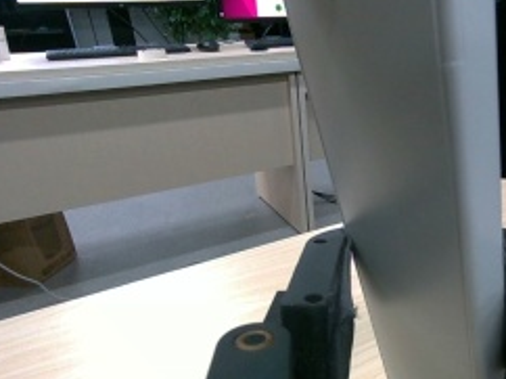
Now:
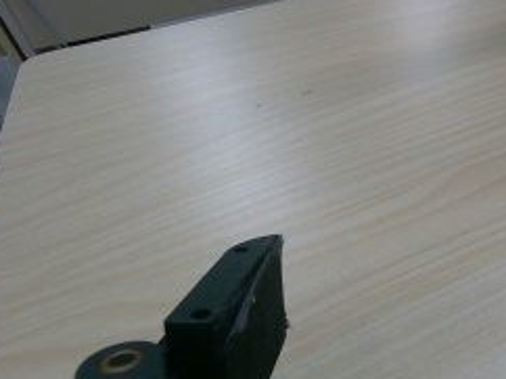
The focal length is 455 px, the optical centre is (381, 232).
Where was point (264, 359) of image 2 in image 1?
on the gripper
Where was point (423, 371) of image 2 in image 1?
out of view
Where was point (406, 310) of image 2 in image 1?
out of view
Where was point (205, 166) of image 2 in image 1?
out of view
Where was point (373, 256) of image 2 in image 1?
out of view
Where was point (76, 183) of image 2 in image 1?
out of view
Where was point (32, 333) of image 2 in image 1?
out of view
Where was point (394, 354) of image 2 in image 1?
out of view
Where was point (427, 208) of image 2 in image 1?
out of view
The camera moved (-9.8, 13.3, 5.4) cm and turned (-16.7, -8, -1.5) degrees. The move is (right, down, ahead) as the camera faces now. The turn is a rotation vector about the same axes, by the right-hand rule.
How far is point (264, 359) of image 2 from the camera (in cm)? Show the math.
In image 1: it moves with the camera, so can't triangulate
Depth by eye ≈ 8.6 cm
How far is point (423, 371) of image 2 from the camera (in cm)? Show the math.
In image 1: out of view, so can't triangulate
Depth by eye ≈ 15.0 cm
